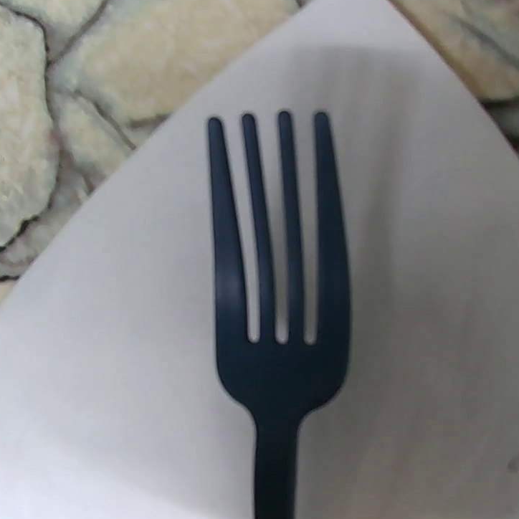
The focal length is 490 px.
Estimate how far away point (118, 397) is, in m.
0.110
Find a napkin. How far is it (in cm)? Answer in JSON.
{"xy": [480, 491], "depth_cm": 9.1}
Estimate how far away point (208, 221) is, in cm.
9.4
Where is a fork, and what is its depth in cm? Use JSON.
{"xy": [285, 379], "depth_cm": 8.0}
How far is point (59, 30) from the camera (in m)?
0.094
